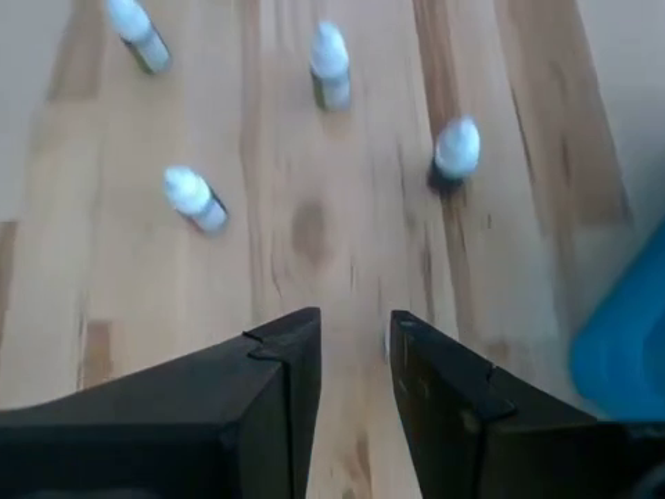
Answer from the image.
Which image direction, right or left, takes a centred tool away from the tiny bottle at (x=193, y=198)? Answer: Right.
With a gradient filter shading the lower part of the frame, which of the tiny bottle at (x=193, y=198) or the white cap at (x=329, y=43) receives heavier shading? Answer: The tiny bottle.
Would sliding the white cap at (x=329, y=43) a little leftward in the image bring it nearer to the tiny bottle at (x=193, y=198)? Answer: Yes.
